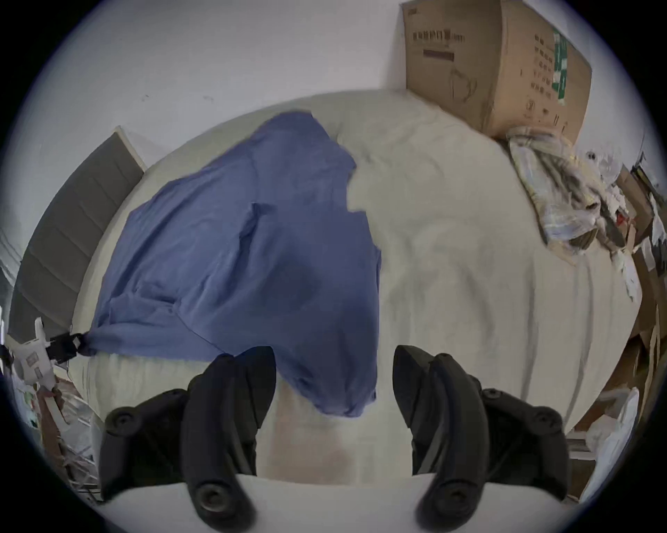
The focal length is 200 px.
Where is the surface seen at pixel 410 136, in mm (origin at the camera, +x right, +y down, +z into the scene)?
(158, -268, 327)

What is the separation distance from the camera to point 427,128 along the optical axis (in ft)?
1.148

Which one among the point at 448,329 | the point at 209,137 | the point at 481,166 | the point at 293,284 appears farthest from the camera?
the point at 209,137

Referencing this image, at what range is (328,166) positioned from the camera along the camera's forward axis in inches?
11.05

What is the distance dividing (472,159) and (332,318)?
0.374m

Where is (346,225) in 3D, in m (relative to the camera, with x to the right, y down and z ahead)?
(0.016, -0.048, 0.226)

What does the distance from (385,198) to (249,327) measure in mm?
215

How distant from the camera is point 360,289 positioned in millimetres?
182

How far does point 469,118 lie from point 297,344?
677mm

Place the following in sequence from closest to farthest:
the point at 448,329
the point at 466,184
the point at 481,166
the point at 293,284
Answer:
the point at 448,329 → the point at 293,284 → the point at 466,184 → the point at 481,166

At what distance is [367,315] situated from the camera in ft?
0.533

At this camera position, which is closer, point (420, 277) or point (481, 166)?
point (420, 277)

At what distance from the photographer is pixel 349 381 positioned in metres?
0.141

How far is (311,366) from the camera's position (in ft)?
0.498

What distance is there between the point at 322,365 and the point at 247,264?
139mm

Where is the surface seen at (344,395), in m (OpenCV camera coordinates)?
(0.008, 0.097, 0.128)

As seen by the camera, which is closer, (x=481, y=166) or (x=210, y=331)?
(x=210, y=331)

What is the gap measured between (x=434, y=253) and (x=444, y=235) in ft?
0.102

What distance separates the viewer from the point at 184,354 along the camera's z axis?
0.549ft

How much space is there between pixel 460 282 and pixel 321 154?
0.928 feet

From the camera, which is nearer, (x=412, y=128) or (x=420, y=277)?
(x=420, y=277)

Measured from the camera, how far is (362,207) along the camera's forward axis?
9.03 inches

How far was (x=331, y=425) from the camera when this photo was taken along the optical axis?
11.9 cm
